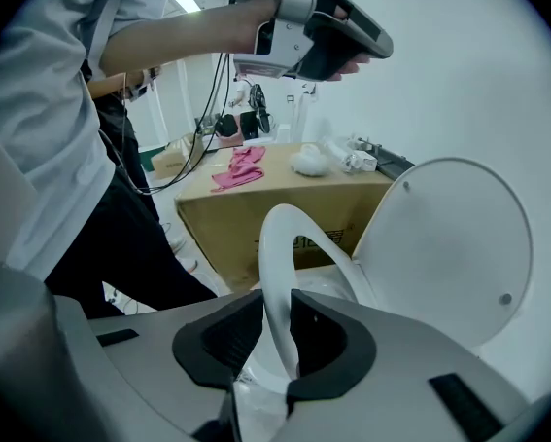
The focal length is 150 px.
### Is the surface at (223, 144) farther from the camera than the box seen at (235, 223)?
Yep

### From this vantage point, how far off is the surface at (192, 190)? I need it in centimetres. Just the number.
41.3

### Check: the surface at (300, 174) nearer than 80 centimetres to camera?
Yep

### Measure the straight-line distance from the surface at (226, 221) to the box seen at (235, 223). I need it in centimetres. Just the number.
2.8

